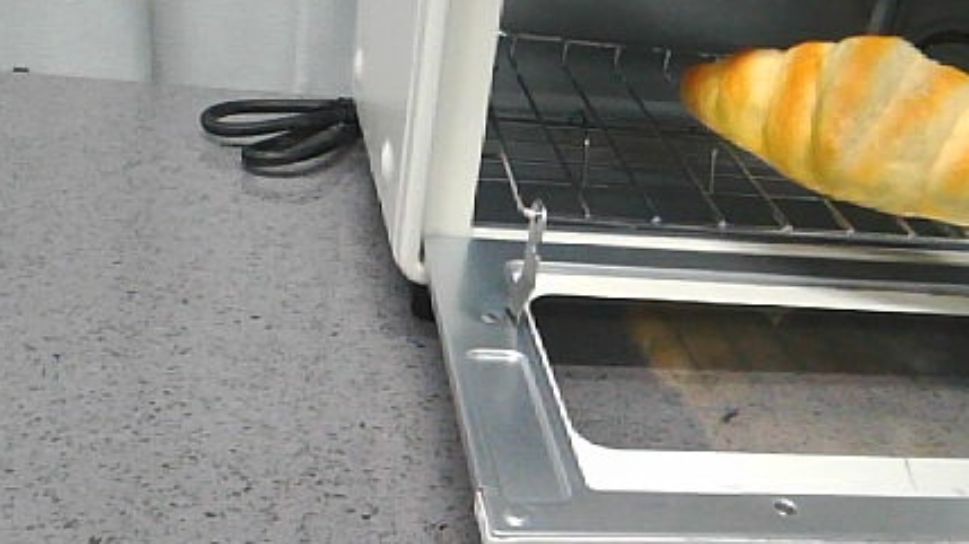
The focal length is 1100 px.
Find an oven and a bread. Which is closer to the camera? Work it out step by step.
Oven: at (859, 407), depth ≈ 41.5 cm
Bread: at (870, 123), depth ≈ 37.3 cm
Depths: 37.3 < 41.5
Closer: bread
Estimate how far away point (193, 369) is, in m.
0.39
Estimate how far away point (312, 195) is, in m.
0.52
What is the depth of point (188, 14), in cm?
62.4
